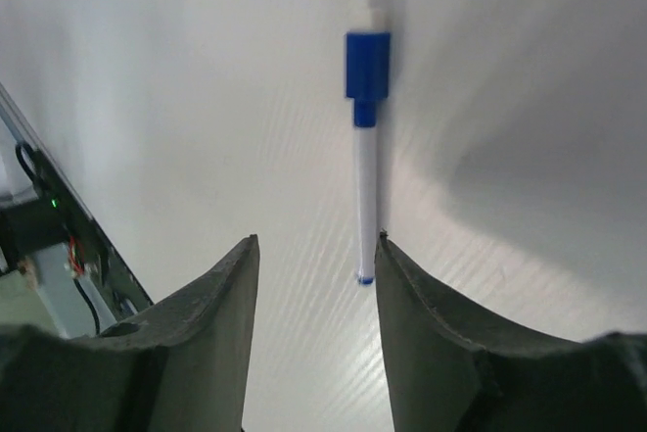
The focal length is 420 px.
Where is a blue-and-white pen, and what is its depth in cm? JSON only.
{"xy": [366, 37], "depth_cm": 14.8}
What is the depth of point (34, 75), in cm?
46.0
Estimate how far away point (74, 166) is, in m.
0.46
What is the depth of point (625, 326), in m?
0.12
